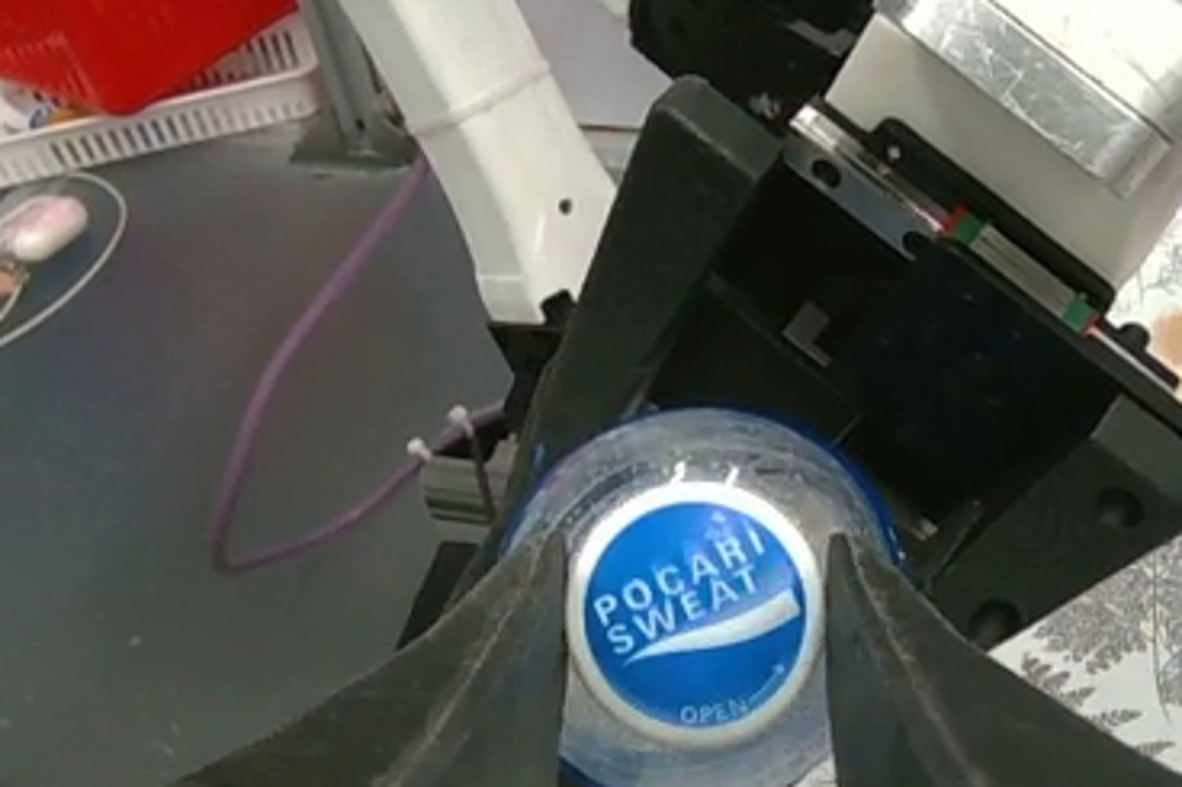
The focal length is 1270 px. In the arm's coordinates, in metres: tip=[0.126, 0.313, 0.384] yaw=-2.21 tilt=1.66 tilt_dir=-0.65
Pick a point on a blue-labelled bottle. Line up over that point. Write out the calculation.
Blue-labelled bottle: pixel (698, 515)
Going straight down, the gripper lands: below the image
Error right in the image: about 0.000 m
Error up in the image: about -0.002 m
Image right, in the arm's axes = (cos(yaw), sin(yaw)) = (cos(-2.21), sin(-2.21)) = (-0.597, -0.803)
Image up, in the arm's axes = (-sin(yaw), cos(yaw)) = (0.803, -0.597)
Move = error right * image right + error up * image up = 0.000 * (-0.597, -0.803) + (-0.002) * (0.803, -0.597) = (-0.002, 0.001) m
New position = tip + move = (0.126, 0.313) + (-0.002, 0.001) = (0.124, 0.314) m
Length of the move = sqrt((-0.002)^2 + 0.001^2) = 0.002 m
Lined up already (within 0.02 m)? 0.002 < 0.02, so yes
